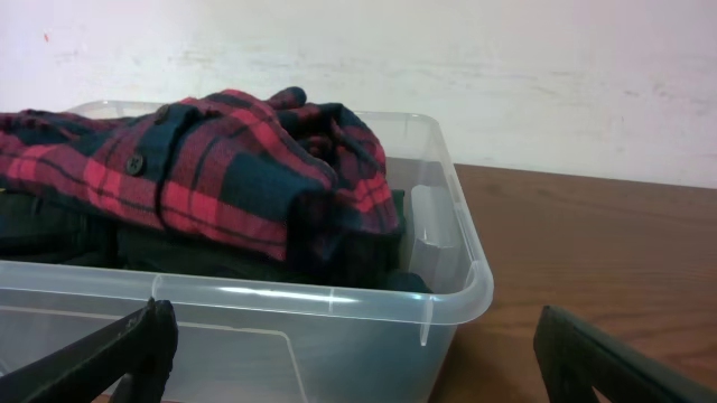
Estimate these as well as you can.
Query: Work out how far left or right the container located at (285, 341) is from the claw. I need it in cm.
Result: 3.7 centimeters to the left, approximately.
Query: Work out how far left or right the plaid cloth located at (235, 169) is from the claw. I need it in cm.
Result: 5.4 centimeters to the left, approximately.
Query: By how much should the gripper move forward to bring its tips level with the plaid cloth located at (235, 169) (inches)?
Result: Looks like 3.2 inches.
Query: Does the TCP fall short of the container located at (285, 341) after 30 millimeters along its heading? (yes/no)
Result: Yes
